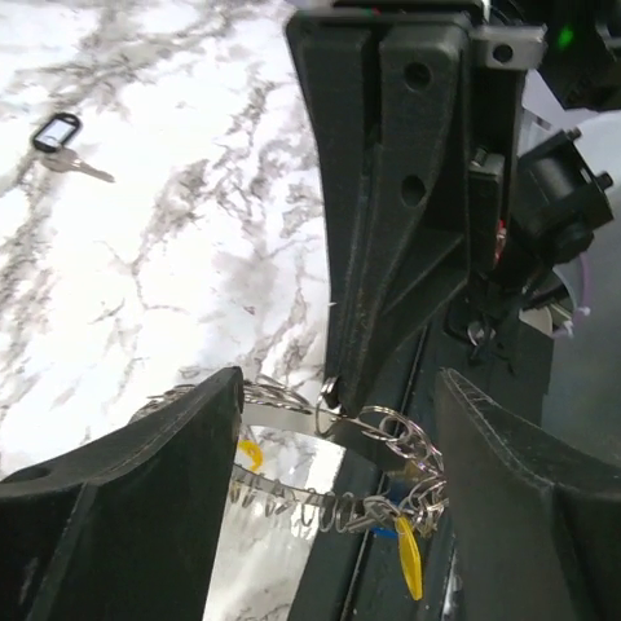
> teleop check: sideways distance from claw to the yellow tag located at column 409, row 549?
About 28 mm right, I think.
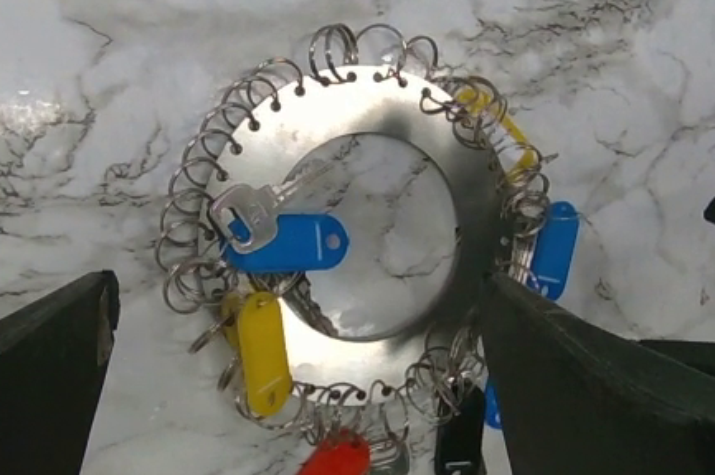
> teleop check: sideways distance from claw to the red tag?
About 13 mm right, I think.
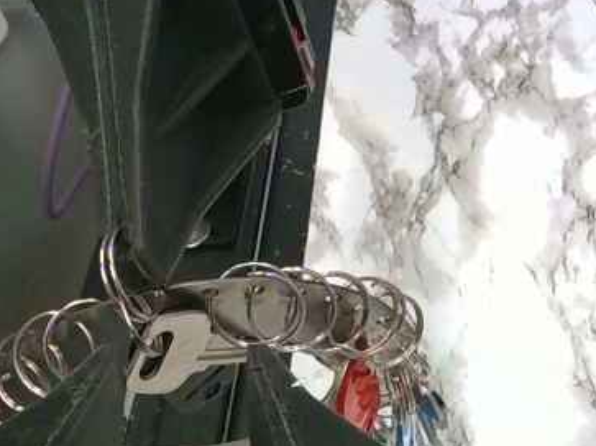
> teleop check: sideways distance from claw to the red tag located at column 357, row 402?
About 49 mm right, I think.
